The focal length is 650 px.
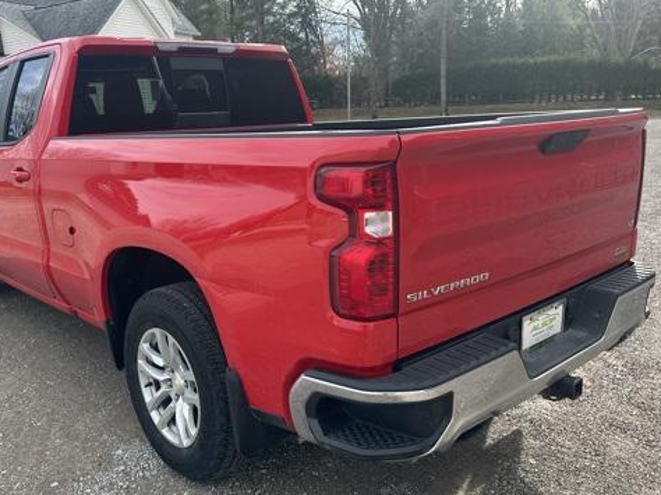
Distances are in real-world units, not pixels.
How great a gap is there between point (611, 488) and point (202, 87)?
329 cm

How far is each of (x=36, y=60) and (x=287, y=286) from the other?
269cm

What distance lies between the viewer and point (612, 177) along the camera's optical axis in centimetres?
296

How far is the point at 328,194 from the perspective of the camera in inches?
80.0

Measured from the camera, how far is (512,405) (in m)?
2.40

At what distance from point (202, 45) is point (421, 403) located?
302cm

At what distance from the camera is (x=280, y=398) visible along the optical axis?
2312mm

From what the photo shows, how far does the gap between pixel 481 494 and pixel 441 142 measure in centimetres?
157

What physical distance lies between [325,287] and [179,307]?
33.8 inches

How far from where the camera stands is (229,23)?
144ft

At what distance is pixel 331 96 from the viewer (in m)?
42.3

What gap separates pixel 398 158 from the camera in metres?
2.01

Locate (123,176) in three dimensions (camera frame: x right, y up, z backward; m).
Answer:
(-0.93, 0.32, -2.87)

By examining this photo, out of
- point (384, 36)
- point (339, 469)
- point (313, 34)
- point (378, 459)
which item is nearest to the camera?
point (378, 459)

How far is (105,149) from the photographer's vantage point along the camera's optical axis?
3001 millimetres

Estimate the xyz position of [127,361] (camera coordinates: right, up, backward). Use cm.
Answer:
(-98, -55, -309)

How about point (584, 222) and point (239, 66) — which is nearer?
point (584, 222)

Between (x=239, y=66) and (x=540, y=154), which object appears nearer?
(x=540, y=154)

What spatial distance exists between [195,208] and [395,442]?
3.75ft

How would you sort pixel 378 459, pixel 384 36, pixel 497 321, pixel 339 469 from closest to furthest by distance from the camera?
pixel 378 459 < pixel 497 321 < pixel 339 469 < pixel 384 36

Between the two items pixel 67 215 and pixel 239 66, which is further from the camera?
pixel 239 66

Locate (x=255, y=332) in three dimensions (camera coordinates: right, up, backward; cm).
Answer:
(-27, -31, -234)

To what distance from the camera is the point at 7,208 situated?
3.99m
